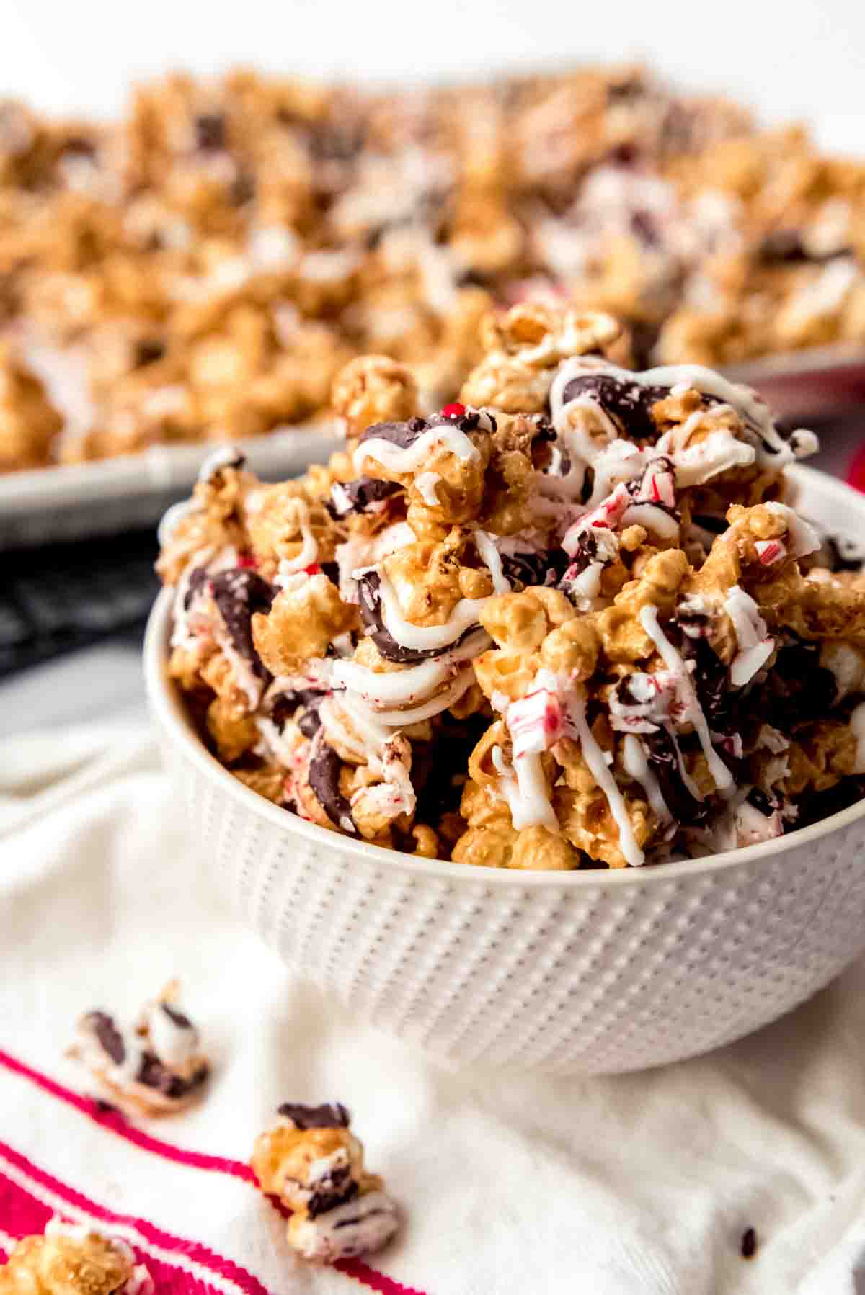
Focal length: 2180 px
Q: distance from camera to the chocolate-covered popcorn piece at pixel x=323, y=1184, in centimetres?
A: 38.2
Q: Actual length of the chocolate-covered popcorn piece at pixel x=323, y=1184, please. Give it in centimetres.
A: 3.0
